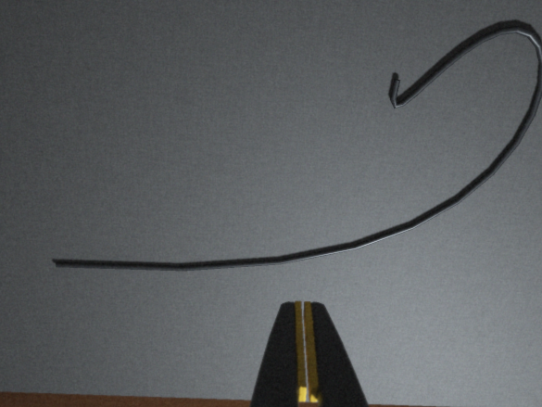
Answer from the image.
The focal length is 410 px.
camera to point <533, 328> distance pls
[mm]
343 millimetres

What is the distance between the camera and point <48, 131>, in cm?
26.3 centimetres

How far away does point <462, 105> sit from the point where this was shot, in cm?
25.6 centimetres

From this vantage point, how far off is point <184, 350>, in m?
0.351 metres

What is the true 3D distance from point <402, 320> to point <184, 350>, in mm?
185 millimetres

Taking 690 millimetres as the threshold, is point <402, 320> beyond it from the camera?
no

